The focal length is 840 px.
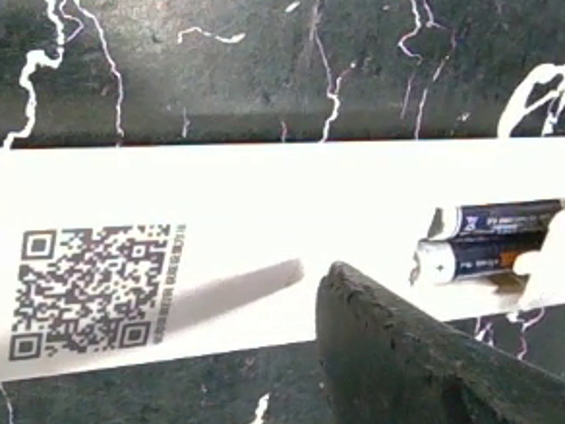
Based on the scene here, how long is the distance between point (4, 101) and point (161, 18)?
30 millimetres

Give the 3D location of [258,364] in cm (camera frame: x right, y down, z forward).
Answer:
(-0.6, 3.5, 19.8)

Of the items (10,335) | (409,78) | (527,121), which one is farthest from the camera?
(527,121)

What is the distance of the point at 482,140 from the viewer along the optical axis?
0.649 feet

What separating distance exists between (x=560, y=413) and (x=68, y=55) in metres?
0.09

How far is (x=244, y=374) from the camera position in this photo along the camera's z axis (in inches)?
7.78

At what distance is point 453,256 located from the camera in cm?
17.7

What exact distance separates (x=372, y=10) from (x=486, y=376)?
0.290 feet

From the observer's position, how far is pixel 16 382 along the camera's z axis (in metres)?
0.17

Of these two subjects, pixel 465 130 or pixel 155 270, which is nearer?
pixel 155 270

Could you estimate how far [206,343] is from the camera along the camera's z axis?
0.507ft

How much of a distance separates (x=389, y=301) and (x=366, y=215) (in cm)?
3.8

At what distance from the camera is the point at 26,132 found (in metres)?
0.14

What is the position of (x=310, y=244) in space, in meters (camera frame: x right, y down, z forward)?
(0.004, 0.006, 0.155)

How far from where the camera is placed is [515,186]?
0.18 meters

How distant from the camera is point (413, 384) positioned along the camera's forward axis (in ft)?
0.34

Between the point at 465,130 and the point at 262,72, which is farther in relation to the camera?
the point at 465,130

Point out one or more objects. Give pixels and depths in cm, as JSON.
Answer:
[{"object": "white remote control", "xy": [244, 258], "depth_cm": 14.8}]
